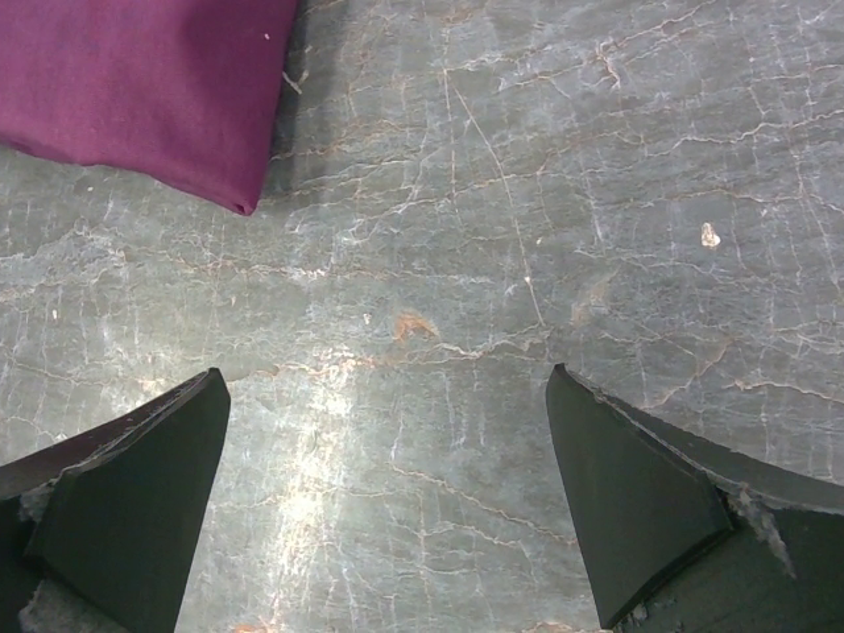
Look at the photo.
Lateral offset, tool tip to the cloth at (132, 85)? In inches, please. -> 4.1 inches left
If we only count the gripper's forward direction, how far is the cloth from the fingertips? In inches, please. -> 5.4 inches
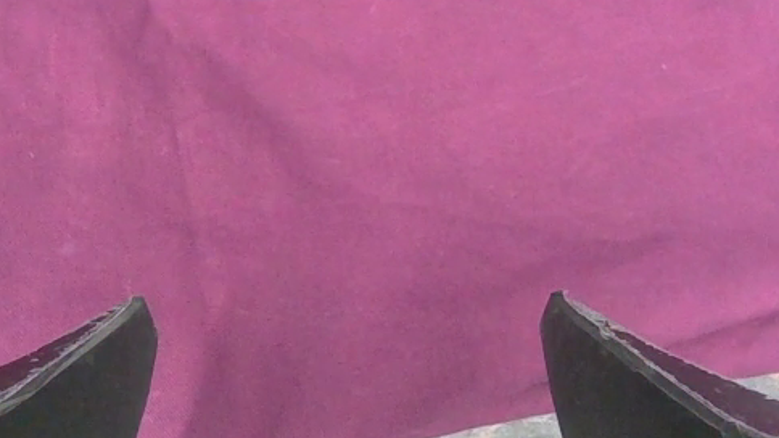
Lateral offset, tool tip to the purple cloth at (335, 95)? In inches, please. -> 0.2 inches left
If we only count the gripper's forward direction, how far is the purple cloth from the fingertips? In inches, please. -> 4.3 inches
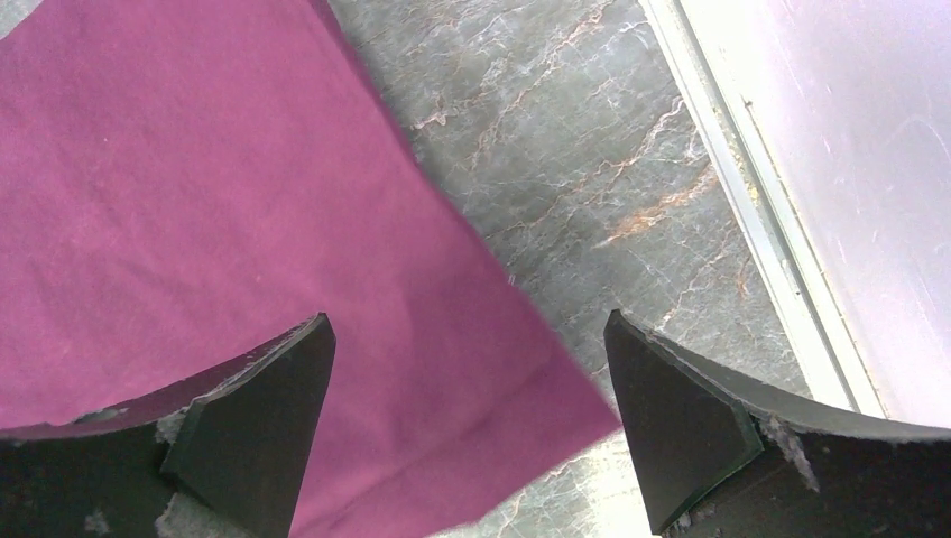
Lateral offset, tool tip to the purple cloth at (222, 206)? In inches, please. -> 5.0 inches left
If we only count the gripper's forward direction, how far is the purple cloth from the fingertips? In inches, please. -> 4.0 inches
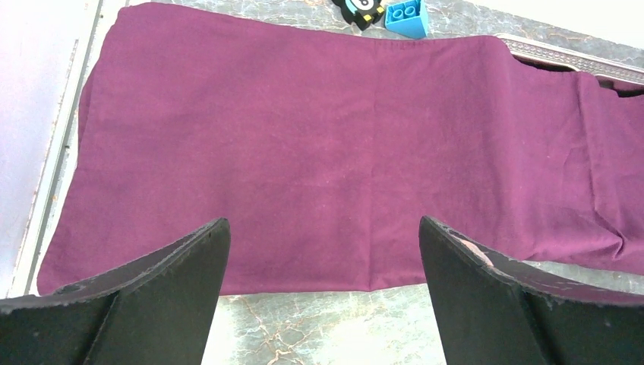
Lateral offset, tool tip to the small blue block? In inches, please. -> 4.2 inches right
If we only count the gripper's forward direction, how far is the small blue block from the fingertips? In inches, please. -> 14.2 inches
